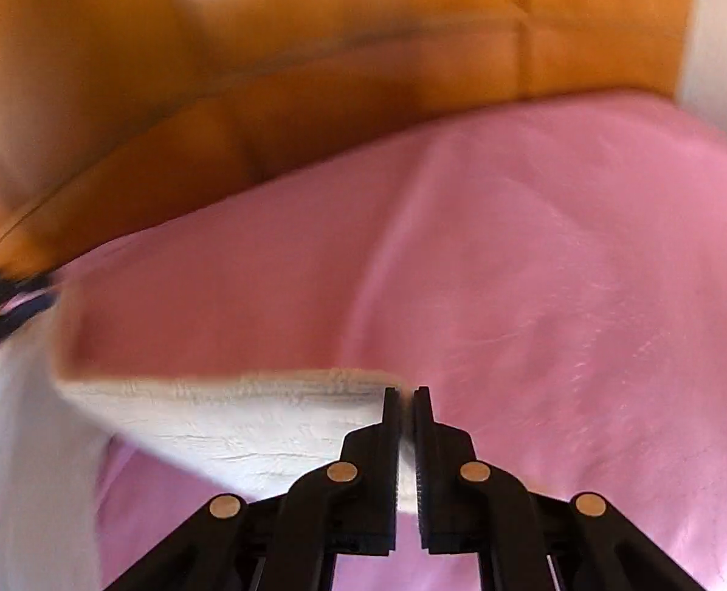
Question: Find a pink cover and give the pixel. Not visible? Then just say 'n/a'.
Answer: (614, 327)

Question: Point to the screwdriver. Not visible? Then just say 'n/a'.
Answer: n/a

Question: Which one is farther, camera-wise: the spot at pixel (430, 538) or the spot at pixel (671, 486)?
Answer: The spot at pixel (671, 486)

